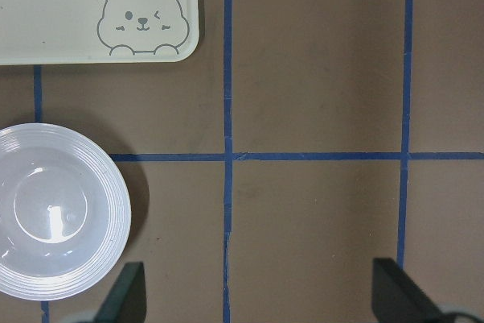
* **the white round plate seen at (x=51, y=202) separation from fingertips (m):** 0.407
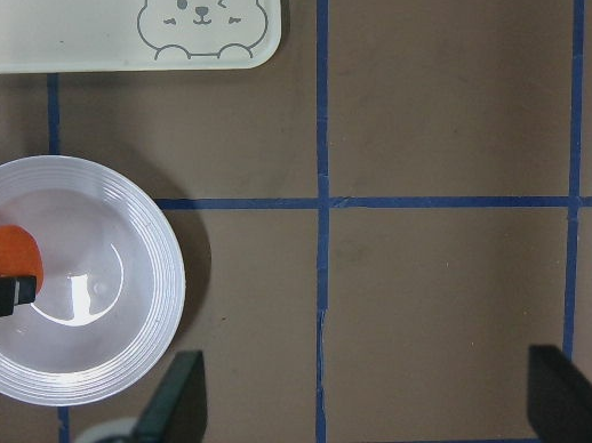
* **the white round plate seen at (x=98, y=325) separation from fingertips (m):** 0.404
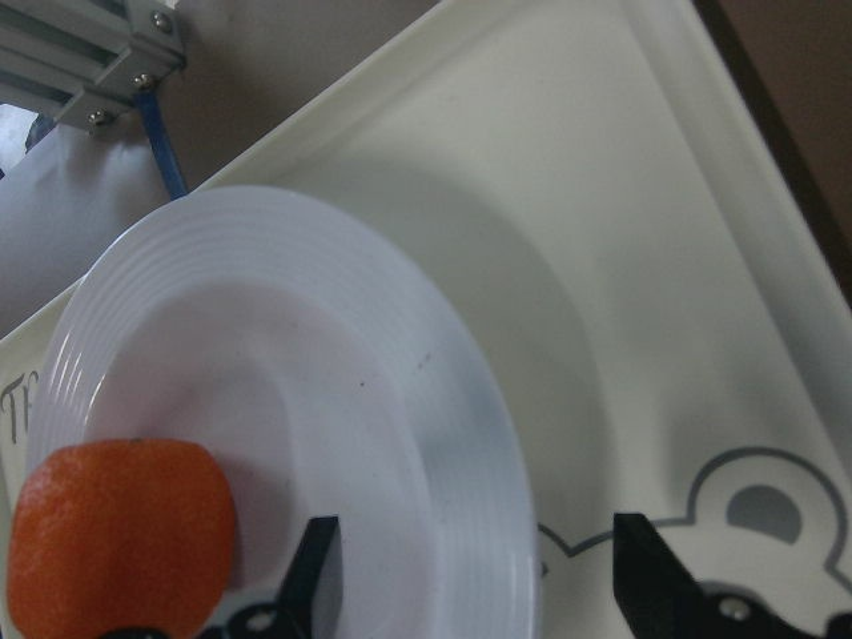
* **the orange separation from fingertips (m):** 0.115
